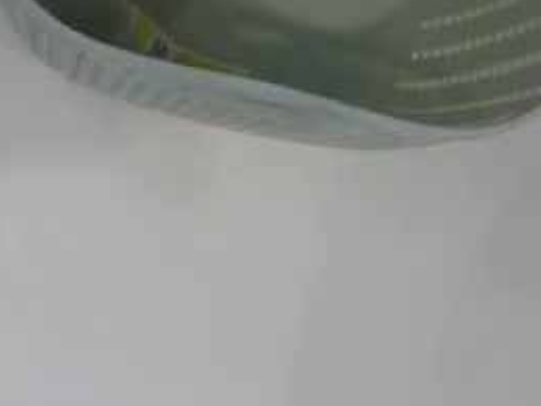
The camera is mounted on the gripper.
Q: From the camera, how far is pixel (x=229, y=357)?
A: 31.4 centimeters
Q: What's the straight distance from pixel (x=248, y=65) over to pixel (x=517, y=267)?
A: 11.0 centimeters
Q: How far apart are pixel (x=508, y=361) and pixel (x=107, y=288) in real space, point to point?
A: 13.4 centimeters
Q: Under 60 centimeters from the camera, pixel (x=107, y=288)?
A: yes
